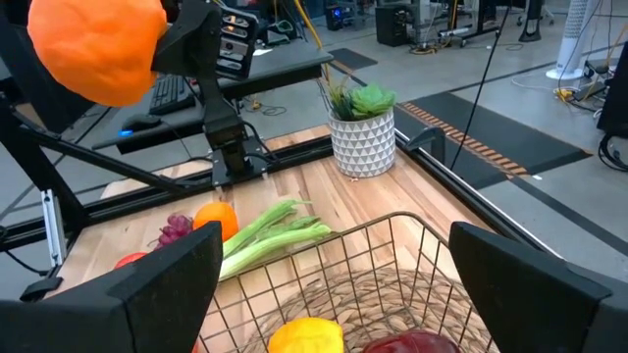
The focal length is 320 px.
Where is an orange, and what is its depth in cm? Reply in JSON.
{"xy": [217, 211], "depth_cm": 53.6}
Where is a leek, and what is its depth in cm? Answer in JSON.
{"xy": [234, 264], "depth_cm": 47.5}
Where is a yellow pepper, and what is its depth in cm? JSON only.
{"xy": [310, 334], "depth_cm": 30.3}
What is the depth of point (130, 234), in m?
0.63
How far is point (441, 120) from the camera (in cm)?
249.7
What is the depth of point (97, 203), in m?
0.71
